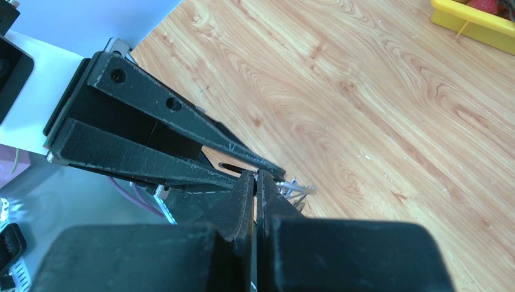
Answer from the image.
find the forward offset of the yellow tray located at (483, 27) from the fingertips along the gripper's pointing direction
I'd say 287 millimeters.
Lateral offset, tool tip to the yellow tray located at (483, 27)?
Looks like 334 millimeters right.
